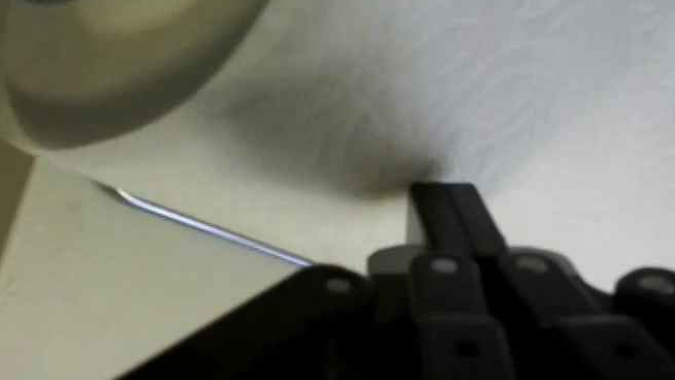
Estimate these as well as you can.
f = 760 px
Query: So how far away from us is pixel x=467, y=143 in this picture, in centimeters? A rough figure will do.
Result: 17 cm
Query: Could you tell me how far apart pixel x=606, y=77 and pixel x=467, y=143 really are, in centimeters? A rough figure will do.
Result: 4 cm
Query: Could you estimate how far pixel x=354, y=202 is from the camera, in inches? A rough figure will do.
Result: 7 in
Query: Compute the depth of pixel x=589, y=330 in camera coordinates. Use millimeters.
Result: 104 mm
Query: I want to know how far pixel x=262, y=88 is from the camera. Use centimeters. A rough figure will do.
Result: 14 cm
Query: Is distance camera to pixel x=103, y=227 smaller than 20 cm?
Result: no
